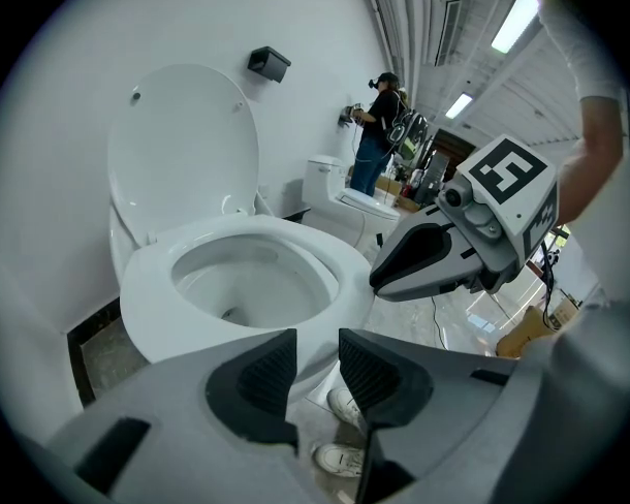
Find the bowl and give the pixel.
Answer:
[245,291]

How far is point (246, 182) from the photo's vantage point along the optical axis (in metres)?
0.41

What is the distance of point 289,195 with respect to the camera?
4.160 ft

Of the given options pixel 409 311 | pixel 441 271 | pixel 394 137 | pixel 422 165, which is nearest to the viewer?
pixel 441 271

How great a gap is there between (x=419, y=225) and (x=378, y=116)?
1.46m

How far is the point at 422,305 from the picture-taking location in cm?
93.0

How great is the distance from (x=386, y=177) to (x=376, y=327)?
197.4 cm

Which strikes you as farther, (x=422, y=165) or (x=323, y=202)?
(x=422, y=165)

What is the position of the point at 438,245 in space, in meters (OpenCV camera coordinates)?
(0.137, -0.008, 0.146)

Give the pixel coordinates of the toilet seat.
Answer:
[152, 291]

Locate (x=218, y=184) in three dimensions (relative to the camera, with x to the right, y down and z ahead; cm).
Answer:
(-25.7, -18.1, 35.8)

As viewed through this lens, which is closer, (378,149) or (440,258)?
(440,258)

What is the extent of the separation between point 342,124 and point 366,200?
1.05m

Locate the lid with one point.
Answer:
(181, 145)

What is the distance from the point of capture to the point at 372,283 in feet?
0.53

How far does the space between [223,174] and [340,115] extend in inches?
60.30

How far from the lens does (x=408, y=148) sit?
107.0 centimetres

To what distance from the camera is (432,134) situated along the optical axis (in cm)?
326.5

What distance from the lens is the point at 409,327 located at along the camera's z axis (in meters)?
0.75

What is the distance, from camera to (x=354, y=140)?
1806 mm
